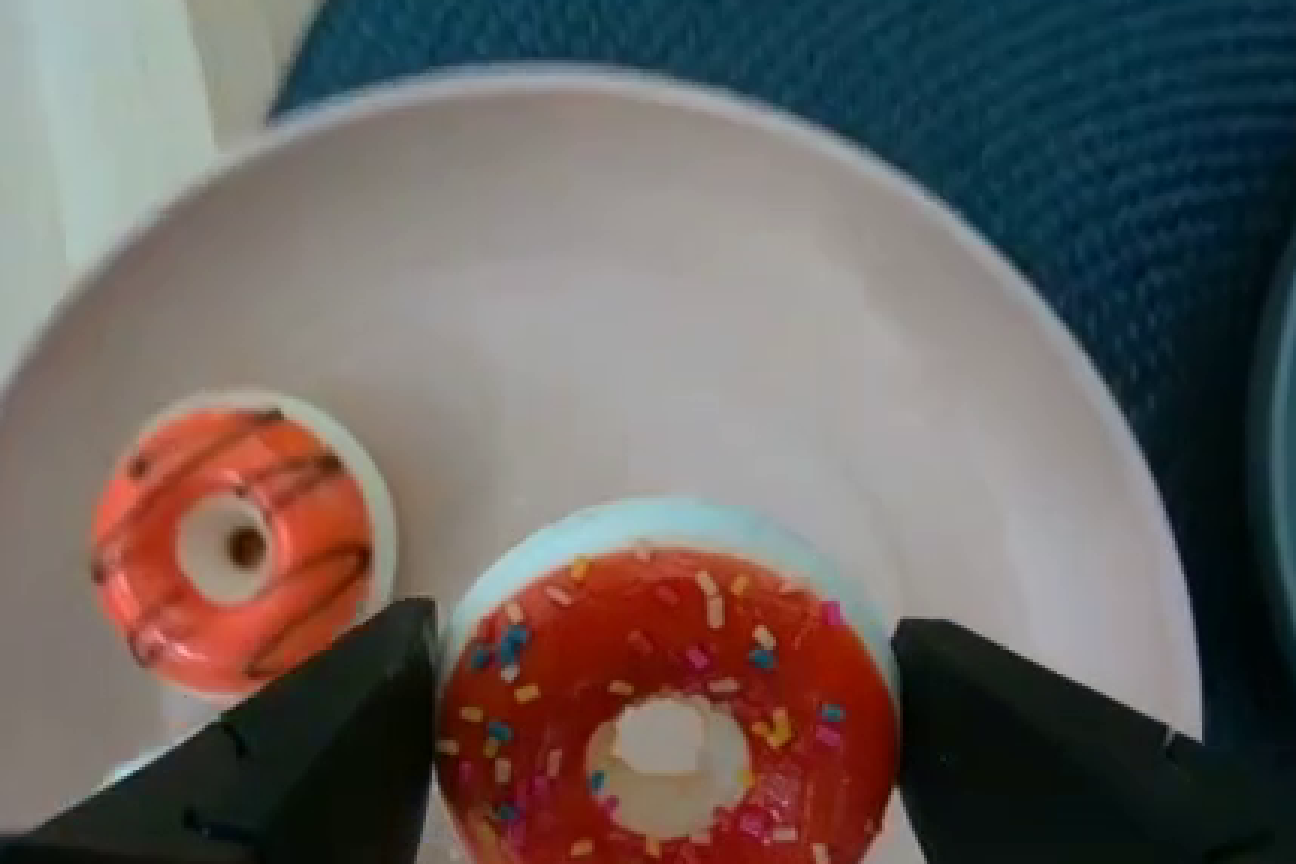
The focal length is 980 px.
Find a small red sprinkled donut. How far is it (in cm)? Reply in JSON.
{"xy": [672, 669], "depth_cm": 7.6}
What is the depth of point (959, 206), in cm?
16.9
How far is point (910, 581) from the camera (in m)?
0.160
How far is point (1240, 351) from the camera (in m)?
0.166
